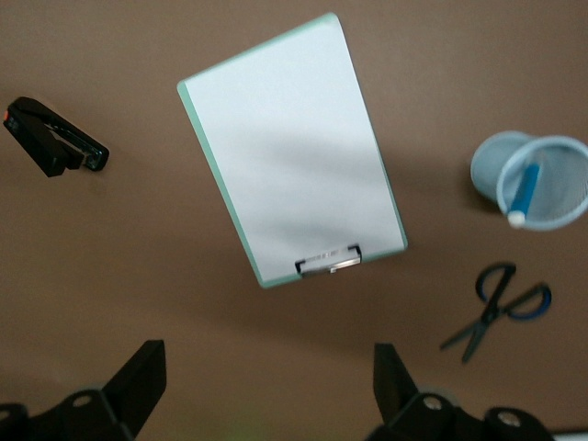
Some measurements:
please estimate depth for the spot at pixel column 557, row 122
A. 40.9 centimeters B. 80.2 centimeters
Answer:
A. 40.9 centimeters
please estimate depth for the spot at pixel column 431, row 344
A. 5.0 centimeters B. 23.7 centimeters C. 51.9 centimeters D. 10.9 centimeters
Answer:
C. 51.9 centimeters
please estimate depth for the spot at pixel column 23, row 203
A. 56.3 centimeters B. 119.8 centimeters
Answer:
A. 56.3 centimeters
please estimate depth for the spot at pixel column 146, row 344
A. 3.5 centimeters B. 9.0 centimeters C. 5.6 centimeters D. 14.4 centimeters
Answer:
D. 14.4 centimeters
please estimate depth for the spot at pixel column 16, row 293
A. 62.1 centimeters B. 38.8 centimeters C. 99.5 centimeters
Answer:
A. 62.1 centimeters
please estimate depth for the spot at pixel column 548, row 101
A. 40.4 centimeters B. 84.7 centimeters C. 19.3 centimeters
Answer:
A. 40.4 centimeters
